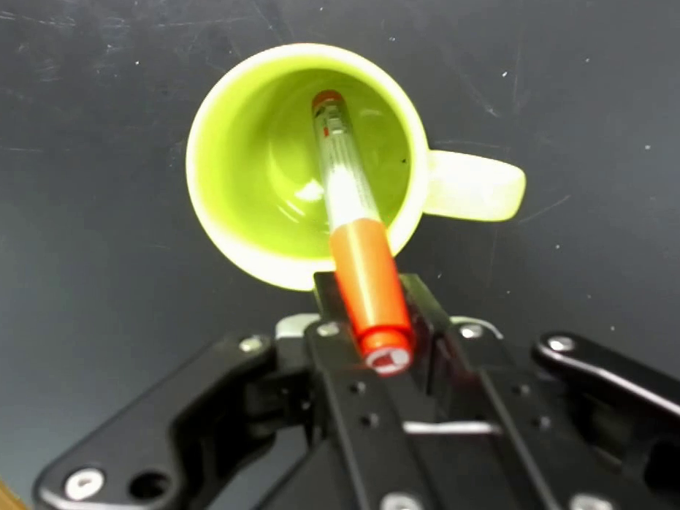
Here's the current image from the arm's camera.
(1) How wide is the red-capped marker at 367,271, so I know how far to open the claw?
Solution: 1.7 cm
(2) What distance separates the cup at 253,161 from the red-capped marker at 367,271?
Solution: 10.1 cm
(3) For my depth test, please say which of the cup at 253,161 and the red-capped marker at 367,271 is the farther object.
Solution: the cup
